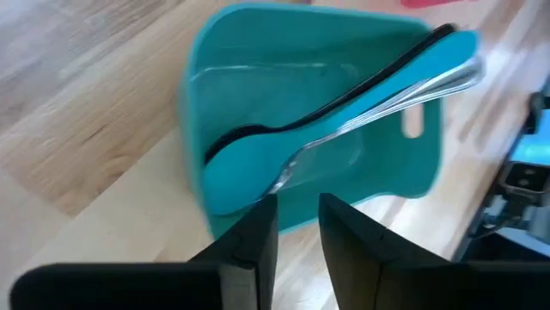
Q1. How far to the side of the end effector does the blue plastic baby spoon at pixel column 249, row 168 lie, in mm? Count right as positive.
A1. -25

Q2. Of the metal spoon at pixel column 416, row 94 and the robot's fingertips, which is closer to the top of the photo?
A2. The metal spoon at pixel column 416, row 94.

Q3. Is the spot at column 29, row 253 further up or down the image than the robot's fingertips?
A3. Down.

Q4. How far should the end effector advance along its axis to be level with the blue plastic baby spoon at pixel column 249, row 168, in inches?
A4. 1.7

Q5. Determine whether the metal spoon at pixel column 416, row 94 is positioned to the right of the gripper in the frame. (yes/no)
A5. Yes.

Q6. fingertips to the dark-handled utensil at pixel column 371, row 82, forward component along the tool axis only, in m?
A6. 0.067

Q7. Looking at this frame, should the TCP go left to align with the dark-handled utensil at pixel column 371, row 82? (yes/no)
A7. No.

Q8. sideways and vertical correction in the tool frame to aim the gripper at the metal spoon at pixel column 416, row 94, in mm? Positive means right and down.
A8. (71, -35)

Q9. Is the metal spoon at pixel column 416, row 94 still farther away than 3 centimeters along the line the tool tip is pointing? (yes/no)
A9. Yes.

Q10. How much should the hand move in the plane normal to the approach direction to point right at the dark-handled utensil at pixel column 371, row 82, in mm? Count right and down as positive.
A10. (44, -42)

